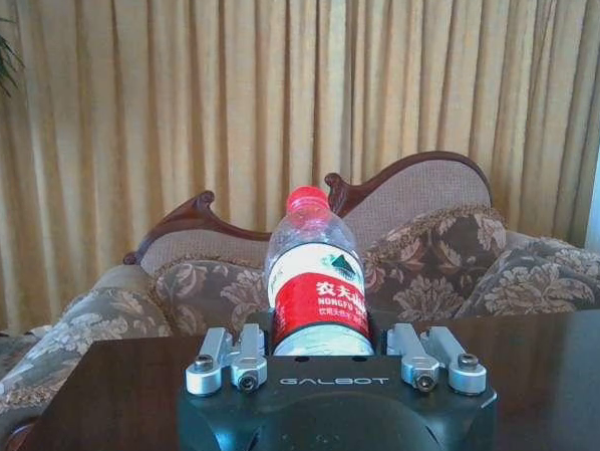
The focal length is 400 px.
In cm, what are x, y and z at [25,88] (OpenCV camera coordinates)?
(-135.9, -67.6, 195.3)

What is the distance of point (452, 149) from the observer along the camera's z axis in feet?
7.999

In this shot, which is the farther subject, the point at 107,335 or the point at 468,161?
the point at 468,161

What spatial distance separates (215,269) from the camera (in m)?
1.483

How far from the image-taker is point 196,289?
1.426 meters

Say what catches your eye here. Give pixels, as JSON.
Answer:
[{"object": "bottle", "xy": [317, 290]}]

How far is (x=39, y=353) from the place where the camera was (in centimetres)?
92.4

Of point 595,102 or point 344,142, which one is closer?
point 344,142

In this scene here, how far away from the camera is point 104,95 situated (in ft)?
6.669

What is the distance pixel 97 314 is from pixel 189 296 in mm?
329

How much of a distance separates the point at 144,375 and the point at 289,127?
6.258 ft

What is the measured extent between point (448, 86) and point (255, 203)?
1.378 metres

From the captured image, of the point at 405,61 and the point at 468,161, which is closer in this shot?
the point at 468,161

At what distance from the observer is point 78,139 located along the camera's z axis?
2047mm

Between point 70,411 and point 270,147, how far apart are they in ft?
6.330

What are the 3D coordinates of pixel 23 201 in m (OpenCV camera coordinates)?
(-1.449, -0.126, 2.062)

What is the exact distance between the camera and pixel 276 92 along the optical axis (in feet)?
7.122

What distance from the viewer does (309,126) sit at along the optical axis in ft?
7.249
